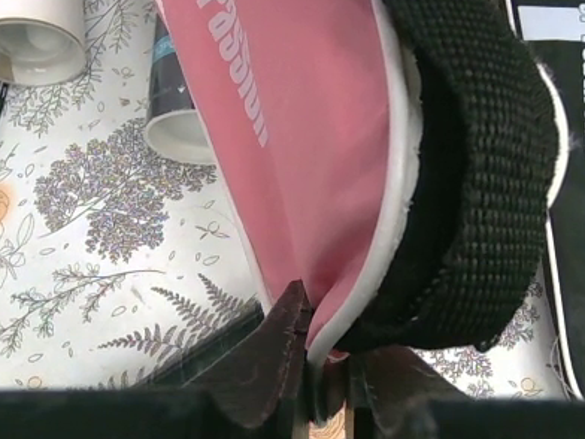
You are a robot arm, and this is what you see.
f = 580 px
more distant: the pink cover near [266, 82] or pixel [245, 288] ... Pixel [245, 288]
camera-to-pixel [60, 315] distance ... 0.344 metres
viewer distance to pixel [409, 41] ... 0.086 metres
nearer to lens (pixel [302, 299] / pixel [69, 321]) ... Pixel [302, 299]
